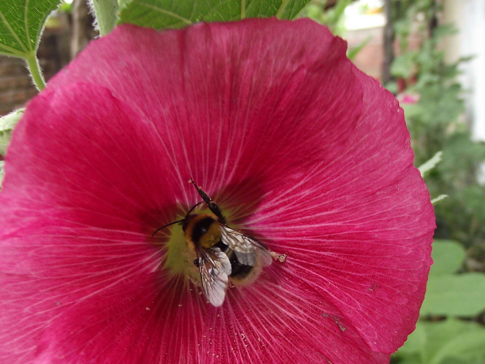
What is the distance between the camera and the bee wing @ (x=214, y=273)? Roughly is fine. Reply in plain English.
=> The bee wing @ (x=214, y=273) is at a depth of 14 cm.
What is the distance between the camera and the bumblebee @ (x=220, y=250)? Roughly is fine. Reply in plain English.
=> The bumblebee @ (x=220, y=250) is at a depth of 14 cm.
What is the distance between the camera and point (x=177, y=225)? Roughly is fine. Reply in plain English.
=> Point (x=177, y=225) is at a depth of 14 cm.
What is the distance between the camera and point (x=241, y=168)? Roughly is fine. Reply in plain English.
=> Point (x=241, y=168) is at a depth of 13 cm.
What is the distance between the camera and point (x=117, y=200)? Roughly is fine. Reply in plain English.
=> Point (x=117, y=200) is at a depth of 12 cm.
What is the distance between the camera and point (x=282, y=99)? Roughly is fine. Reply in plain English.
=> Point (x=282, y=99) is at a depth of 12 cm.
